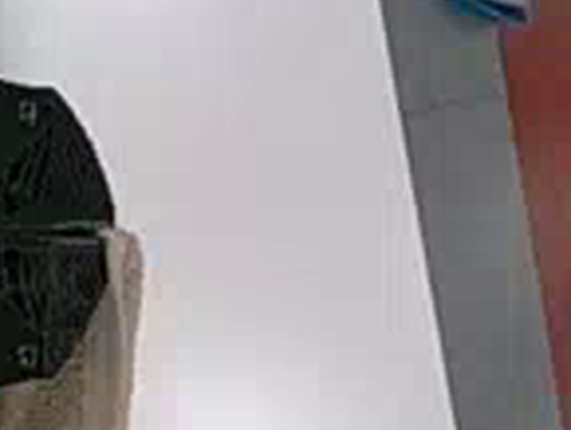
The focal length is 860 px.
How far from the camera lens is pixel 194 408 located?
1.583 feet

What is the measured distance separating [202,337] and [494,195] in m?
1.823

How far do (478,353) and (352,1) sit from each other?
1.648 metres

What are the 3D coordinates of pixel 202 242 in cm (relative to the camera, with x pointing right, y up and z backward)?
(-4.5, -1.6, -49.5)

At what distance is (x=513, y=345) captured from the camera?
2.233 m

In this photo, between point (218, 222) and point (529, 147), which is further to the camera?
point (529, 147)

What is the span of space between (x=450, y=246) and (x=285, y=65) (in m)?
1.564

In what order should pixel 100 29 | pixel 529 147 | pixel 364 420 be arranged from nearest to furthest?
pixel 100 29, pixel 364 420, pixel 529 147

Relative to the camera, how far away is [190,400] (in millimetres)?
480

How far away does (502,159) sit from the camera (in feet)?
7.389

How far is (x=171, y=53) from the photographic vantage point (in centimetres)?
48.7

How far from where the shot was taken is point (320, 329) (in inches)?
21.88

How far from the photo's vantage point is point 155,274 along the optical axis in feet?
1.545

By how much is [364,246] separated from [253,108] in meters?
0.129

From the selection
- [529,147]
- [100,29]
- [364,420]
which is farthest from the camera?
[529,147]

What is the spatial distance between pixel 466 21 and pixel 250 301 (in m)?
1.809

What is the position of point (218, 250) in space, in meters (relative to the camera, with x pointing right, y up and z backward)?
(-0.037, -0.021, -0.502)

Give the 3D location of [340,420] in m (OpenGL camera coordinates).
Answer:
(0.038, -0.135, -0.561)

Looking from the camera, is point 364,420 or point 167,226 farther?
point 364,420

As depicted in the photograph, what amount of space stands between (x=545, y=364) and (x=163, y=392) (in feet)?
6.786

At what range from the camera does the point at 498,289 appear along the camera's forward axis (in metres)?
2.198

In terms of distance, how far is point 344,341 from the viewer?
0.571 m
